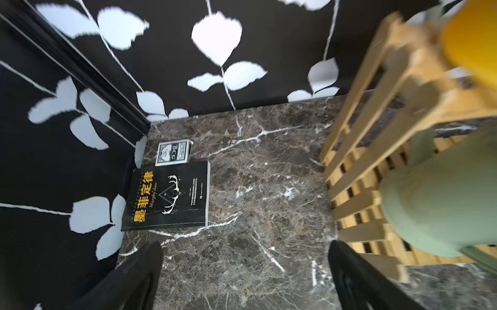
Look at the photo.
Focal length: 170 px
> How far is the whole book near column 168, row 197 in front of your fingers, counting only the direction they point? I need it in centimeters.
approx. 27 cm
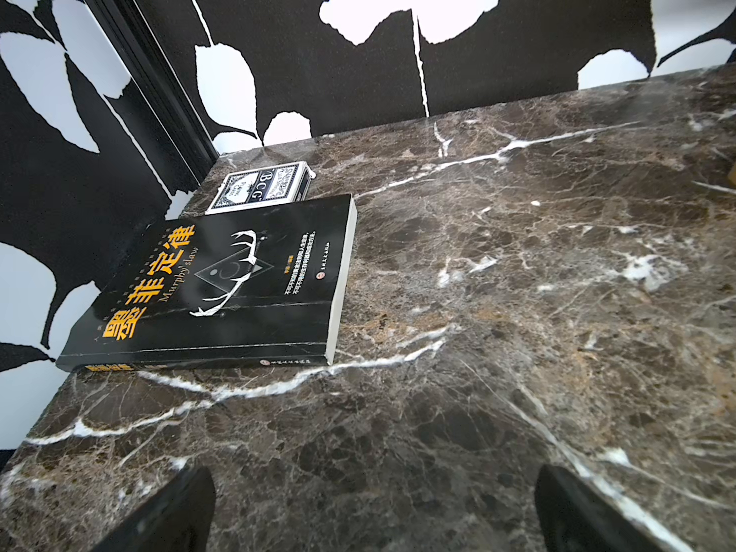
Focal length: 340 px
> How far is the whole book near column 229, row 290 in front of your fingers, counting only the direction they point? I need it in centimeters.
approx. 16 cm
